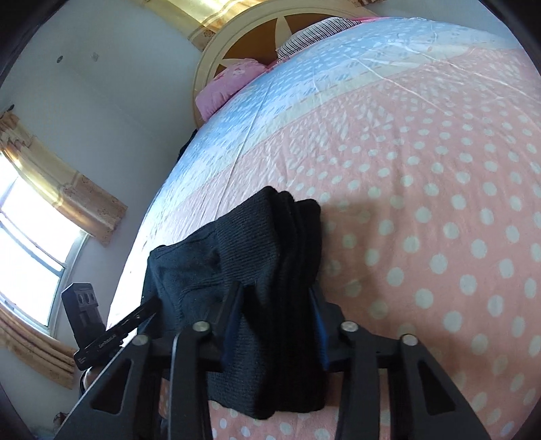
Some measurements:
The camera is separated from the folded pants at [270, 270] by 4.2 inches.
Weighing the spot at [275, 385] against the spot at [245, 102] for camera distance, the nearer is the spot at [275, 385].
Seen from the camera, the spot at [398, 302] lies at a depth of 3.3 inches.
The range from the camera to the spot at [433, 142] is 4.2 inches.
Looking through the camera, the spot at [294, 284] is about 4.2 inches away.
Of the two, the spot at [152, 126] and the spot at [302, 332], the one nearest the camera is the spot at [302, 332].
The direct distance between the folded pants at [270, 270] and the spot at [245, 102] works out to 34.1 inches.
